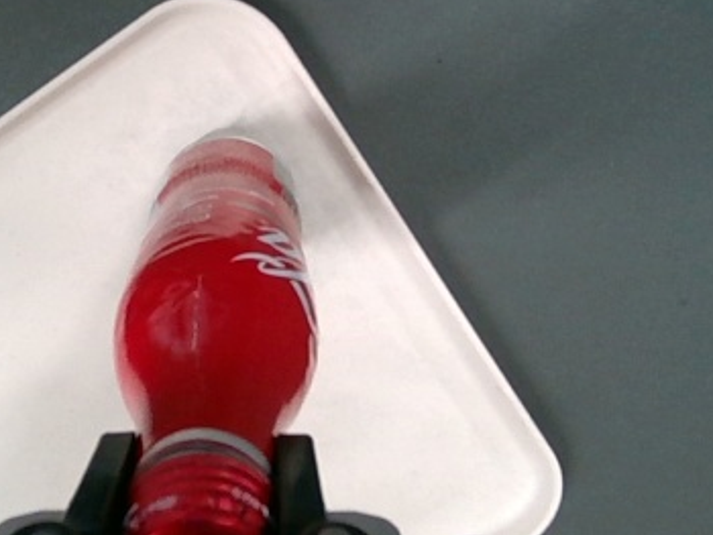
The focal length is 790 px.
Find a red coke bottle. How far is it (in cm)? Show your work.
Position in the image: (216, 314)
Opposite edges: (121, 388), (306, 388)
Apparent size = 306 - 121 = 185 px
Real size ≈ 4.0 cm
Distance from the camera = focal length × real size / apparent size = 790 × 4.0 / 185 = 17.1 cm
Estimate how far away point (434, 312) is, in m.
0.305
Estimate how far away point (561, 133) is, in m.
0.286
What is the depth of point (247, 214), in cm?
20.7
